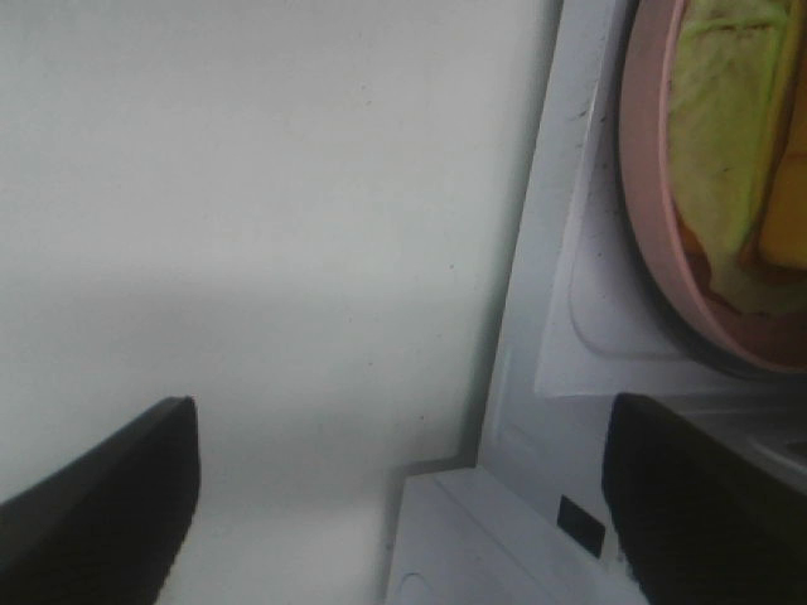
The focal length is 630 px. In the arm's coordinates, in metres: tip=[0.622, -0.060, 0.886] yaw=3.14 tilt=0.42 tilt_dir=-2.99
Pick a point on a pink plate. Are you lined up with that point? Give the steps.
Pink plate: at (772, 343)
Going straight down, the gripper lands at: (248, 262)
Gap right in the image ≈ 0.190 m
Gap up in the image ≈ -0.033 m
Image right, in the arm's axes = (cos(yaw), sin(yaw)) = (cos(3.14), sin(3.14)) = (-1.000, 0.002)
Image up, in the arm's axes = (-sin(yaw), cos(yaw)) = (-0.002, -1.000)
Move = gap right · image right + gap up · image up = 0.190 · (-1.000, 0.002) + (-0.033) · (-0.002, -1.000) = (-0.190, 0.033) m
Goal = tip + move = (0.622, -0.060) + (-0.190, 0.033) = (0.432, -0.027) m
Distance to move = √((-0.190)² + 0.033²) = 0.193 m
Lined up (within 0.02 m)? 0.193 ≥ 0.02, so no
